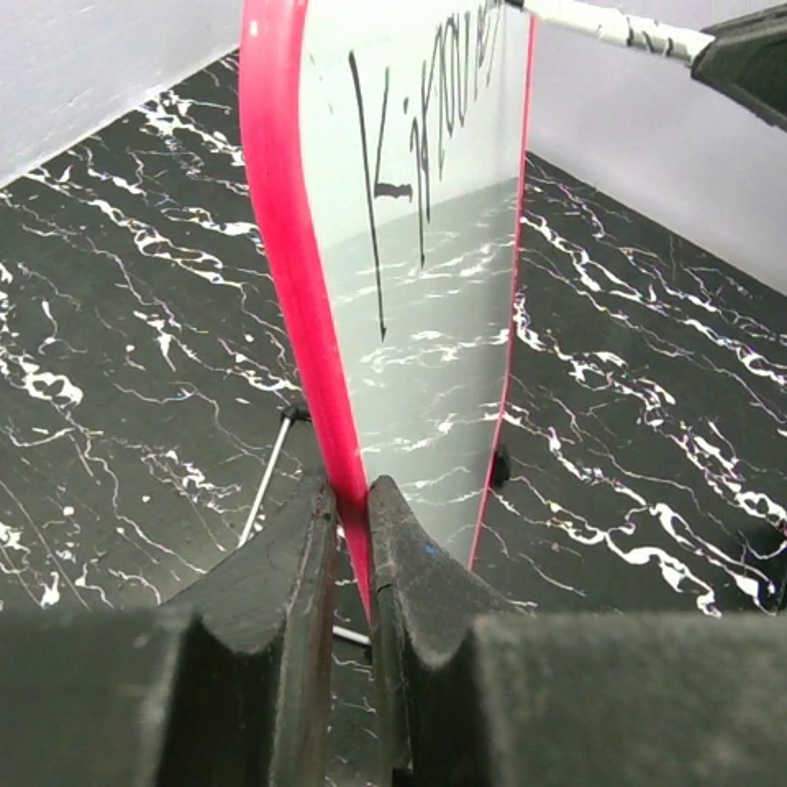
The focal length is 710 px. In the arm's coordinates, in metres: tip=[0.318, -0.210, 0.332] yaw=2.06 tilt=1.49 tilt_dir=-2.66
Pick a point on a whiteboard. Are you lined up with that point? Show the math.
Whiteboard: pixel (381, 82)
Going straight down, the gripper lands at: (350, 484)
Error right in the image ≈ -0.009 m, after correcting for the viewing angle (in raw pixels, the point is right of the landing spot)
Error up in the image ≈ 0.031 m
Image right, in the arm's axes = (cos(yaw), sin(yaw)) = (cos(2.06), sin(2.06)) = (-0.470, 0.883)
Image up, in the arm's axes = (-sin(yaw), cos(yaw)) = (-0.883, -0.470)
Move = error right × image right + error up × image up = -0.009 × (-0.470, 0.883) + 0.031 × (-0.883, -0.470) = (-0.023, -0.023) m
Goal = tip + move = (0.318, -0.210) + (-0.023, -0.023) = (0.295, -0.233) m
Distance to move = √((-0.023)² + (-0.023)²) = 0.033 m
Lined up (within 0.02 m)? 0.033 ≥ 0.02, so no
